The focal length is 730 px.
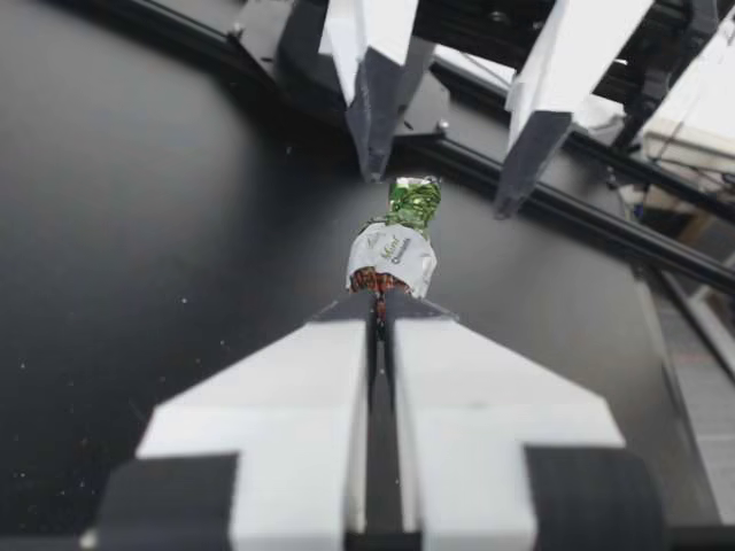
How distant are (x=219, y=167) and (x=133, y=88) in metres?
0.09

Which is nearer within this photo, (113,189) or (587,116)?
(113,189)

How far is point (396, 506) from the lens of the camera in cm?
36.2

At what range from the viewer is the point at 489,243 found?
1.884 ft

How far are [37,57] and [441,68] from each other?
396 mm

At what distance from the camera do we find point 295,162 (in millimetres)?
541

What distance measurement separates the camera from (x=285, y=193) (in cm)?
50.8

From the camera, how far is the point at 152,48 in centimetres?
57.0

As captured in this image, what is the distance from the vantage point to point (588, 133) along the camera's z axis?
80.2cm

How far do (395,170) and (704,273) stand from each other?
1.033ft

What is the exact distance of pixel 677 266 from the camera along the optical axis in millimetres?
679

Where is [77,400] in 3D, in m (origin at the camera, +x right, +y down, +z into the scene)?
(-0.141, 0.058, 0.330)

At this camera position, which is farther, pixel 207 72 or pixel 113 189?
pixel 207 72

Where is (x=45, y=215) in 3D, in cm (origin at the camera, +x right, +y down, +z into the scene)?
(-18.9, -3.1, 40.0)

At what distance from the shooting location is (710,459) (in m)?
0.50

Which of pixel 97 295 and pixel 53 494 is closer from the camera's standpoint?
pixel 53 494

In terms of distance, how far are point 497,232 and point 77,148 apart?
317 millimetres
